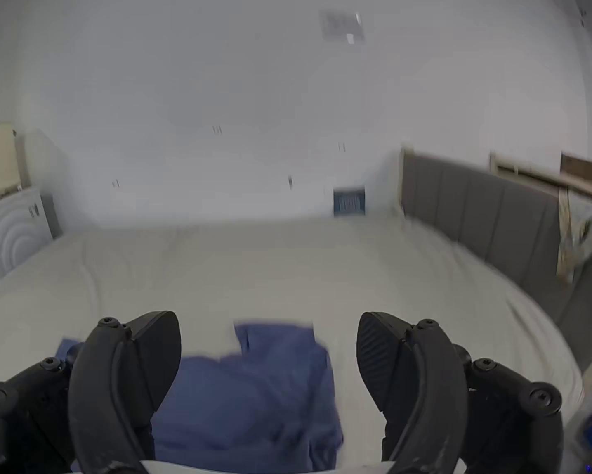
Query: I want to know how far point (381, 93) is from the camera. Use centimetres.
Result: About 102.1 cm
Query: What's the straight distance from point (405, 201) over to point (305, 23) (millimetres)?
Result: About 1025 mm
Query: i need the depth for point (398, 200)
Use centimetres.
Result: About 117.8 cm
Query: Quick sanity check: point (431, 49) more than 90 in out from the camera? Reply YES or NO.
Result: NO
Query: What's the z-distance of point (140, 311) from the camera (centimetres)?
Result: About 51.6 cm
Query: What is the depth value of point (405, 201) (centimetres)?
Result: About 109.7 cm
